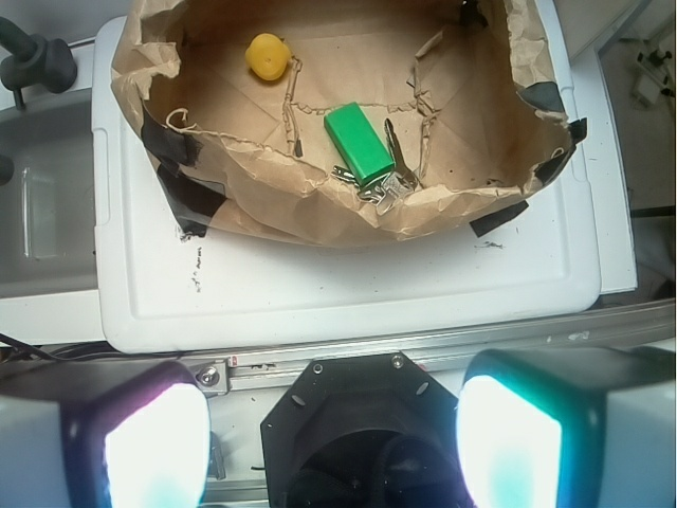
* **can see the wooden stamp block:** No.
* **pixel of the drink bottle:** No drink bottle in view.
